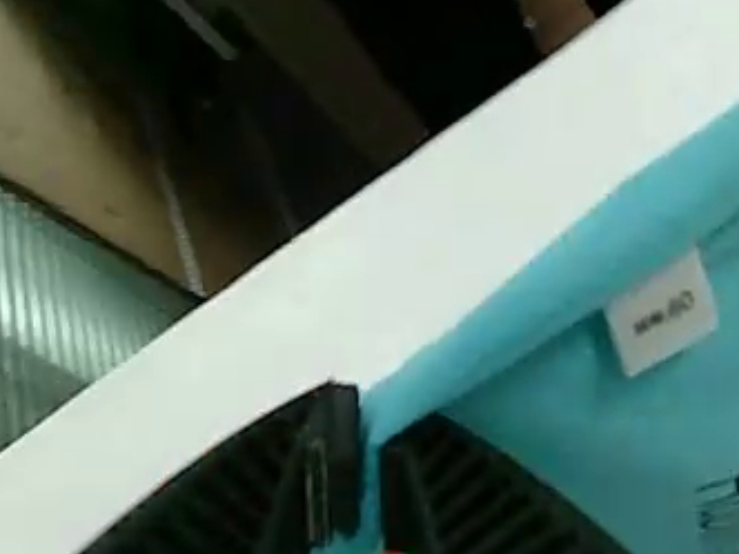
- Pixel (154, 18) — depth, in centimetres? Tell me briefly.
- About 271.1 centimetres from the camera.
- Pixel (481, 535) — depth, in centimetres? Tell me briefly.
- About 10.4 centimetres from the camera.
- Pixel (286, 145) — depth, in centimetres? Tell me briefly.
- About 236.6 centimetres from the camera.
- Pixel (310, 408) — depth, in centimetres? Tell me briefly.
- About 12.9 centimetres from the camera.
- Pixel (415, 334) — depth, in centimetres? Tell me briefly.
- About 53.5 centimetres from the camera.
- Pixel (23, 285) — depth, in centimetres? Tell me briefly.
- About 159.8 centimetres from the camera.
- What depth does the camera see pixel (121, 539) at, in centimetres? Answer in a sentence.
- I'd estimate 10.1 centimetres.
